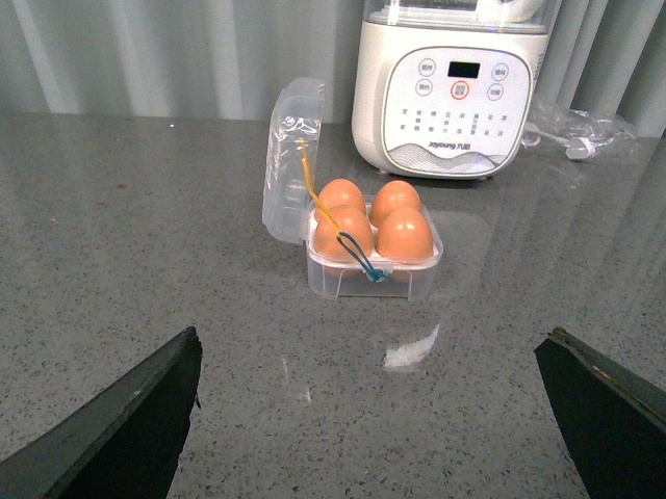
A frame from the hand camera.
Of the spot at pixel [267, 365] and the box located at [363, 283], which lies nearer to the camera? In the depth comparison of the spot at pixel [267, 365] and the box located at [363, 283], the closer one is the spot at pixel [267, 365].
Of the spot at pixel [587, 353] and the spot at pixel [312, 111], which lies nearer to the camera? In the depth comparison of the spot at pixel [587, 353] and the spot at pixel [312, 111], the closer one is the spot at pixel [587, 353].
Of the spot at pixel [301, 346] and the spot at pixel [561, 73], which lies nearer to the camera? In the depth comparison of the spot at pixel [301, 346] and the spot at pixel [561, 73], the closer one is the spot at pixel [301, 346].
Of the spot at pixel [464, 333] and the spot at pixel [596, 54], which lies nearer to the camera? In the depth comparison of the spot at pixel [464, 333] and the spot at pixel [596, 54], the closer one is the spot at pixel [464, 333].
Now find how far the spot at pixel [301, 346] is from the box located at [363, 283]. The spot at pixel [301, 346] lies at a distance from the box located at [363, 283] of about 6.6 cm.
The spot at pixel [464, 333] from the spot at pixel [267, 365], distance? The spot at pixel [267, 365] lies at a distance from the spot at pixel [464, 333] of about 13.5 cm.
